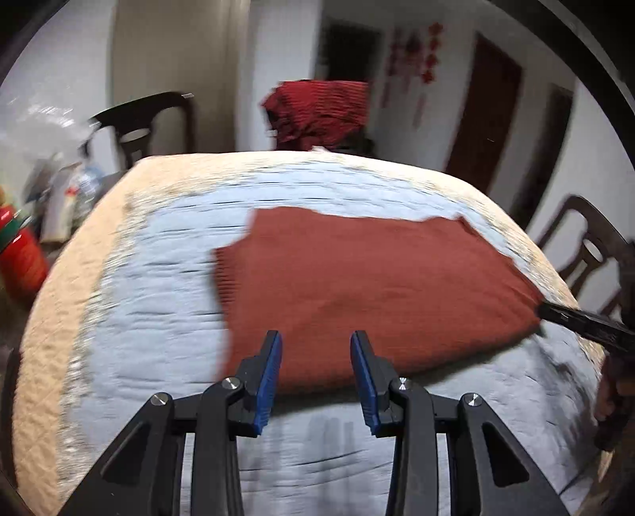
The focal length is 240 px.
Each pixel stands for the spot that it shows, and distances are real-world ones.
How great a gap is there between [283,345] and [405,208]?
296mm

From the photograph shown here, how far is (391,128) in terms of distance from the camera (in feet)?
8.65

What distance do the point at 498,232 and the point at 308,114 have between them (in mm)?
883

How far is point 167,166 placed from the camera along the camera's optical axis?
1.363 ft

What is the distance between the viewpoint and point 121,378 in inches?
4.93

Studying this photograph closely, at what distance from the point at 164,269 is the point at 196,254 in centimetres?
3.8

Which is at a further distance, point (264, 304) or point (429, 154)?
point (429, 154)

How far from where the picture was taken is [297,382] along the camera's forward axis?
14.1 cm

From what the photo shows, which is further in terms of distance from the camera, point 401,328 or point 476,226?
point 476,226

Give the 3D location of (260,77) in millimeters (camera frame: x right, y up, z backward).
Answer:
(-378, 1392, -1309)

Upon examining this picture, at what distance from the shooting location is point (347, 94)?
85.6cm

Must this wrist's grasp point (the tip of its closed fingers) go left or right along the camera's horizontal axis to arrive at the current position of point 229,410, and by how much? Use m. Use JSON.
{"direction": "left", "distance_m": 0.027}

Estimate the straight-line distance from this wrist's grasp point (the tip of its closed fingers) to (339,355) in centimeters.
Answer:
3.9

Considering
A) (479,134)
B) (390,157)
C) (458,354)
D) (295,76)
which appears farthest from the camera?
(390,157)

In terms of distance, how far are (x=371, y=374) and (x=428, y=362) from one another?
9.8 centimetres

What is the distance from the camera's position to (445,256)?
0.860 feet

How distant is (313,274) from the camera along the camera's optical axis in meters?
0.21

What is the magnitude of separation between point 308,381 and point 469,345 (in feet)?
0.44

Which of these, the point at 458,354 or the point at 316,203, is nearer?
the point at 458,354

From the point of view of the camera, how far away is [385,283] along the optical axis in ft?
0.71

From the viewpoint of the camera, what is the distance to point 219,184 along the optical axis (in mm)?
351

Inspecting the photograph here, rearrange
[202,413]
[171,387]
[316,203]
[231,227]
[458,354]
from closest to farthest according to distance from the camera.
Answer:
1. [202,413]
2. [171,387]
3. [458,354]
4. [231,227]
5. [316,203]

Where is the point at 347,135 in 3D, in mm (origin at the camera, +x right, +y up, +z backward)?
(156, 628, -989)

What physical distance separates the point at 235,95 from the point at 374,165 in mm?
713

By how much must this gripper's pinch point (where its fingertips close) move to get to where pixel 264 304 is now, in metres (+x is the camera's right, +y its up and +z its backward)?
(-0.037, 0.011, -0.050)

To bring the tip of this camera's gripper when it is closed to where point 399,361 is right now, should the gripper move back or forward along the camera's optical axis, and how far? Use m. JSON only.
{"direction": "forward", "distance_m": 0.023}

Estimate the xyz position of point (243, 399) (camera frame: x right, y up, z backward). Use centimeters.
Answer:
(-2.4, -4.3, -7.2)
